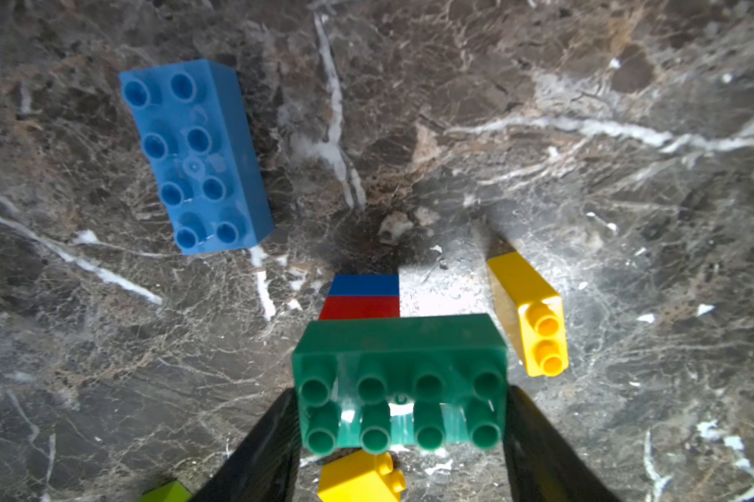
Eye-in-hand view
Prompt: What is the direct line distance between the blue brick @ x=184, y=102 and the yellow brick @ x=528, y=300?
Response: 0.135 m

Prompt: The dark green brick @ x=398, y=380, length end to end?
Response: 0.058 m

